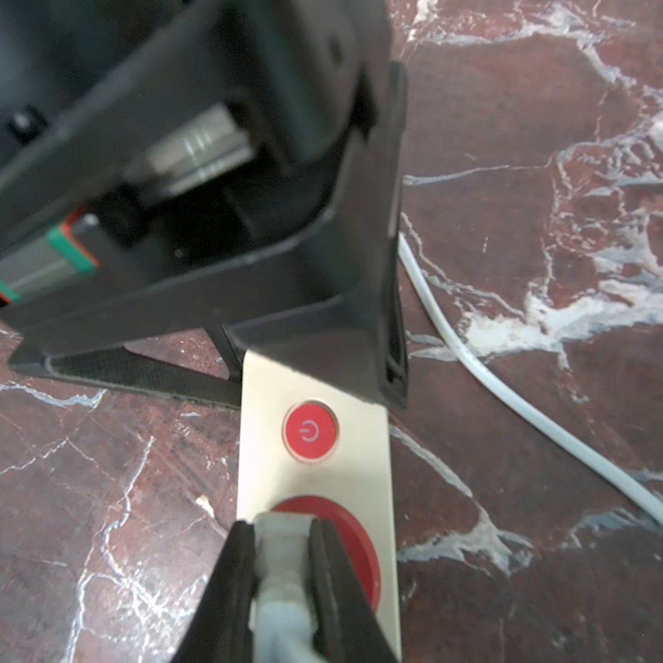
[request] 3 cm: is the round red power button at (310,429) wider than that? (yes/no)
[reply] No.
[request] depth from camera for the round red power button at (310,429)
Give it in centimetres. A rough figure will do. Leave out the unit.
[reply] 11
